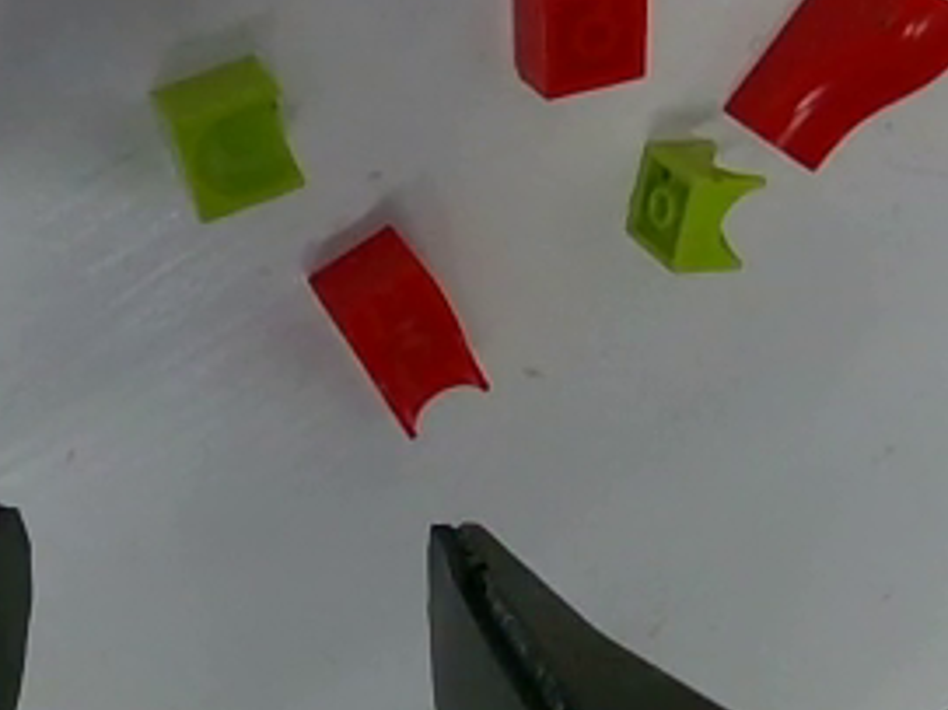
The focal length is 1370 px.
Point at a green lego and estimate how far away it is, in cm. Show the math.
Position in the image: (683, 197)
Endpoints: (675, 267), (711, 146)
Size in the image = √((711 − 675)² + (267 − 146)²) = 126 px
Physical size ≈ 2.1 cm
Depth = focal length × physical size ÷ size in the image = 1370 × 2.1 ÷ 126 = 22.8 cm
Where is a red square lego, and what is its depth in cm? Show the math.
Position in the image: (582, 12)
Endpoints: (515, 27), (648, 27)
Size in the image = 648 − 515 = 133 px
Physical size ≈ 1.9 cm
Depth = focal length × physical size ÷ size in the image = 1370 × 1.9 ÷ 133 = 19.6 cm
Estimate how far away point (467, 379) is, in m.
0.223
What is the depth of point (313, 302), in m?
0.217
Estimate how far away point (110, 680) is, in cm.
24.7
